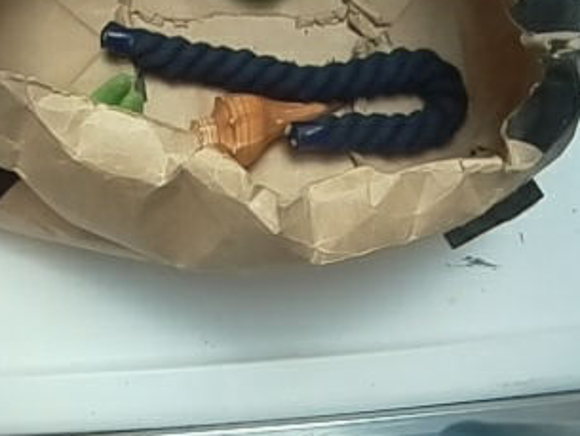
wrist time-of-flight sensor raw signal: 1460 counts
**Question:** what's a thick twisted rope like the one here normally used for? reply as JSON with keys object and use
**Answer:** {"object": "rope", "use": "tying, pulling or securing things"}

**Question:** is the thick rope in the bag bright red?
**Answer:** No, it's dark navy blue.

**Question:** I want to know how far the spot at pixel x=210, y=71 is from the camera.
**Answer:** 29.0 cm.

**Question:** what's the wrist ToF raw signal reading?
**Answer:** The wrist ToF raw signal reads 1460 counts.

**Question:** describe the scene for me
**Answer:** A crumpled brown paper bag or liner sits open on a white surface. Inside it are a thick twisted rope bent into a hook shape, a spiral seashell and something green. Dark pieces show at the edges of the view.

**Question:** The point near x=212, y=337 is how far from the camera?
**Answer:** 28.8 cm.

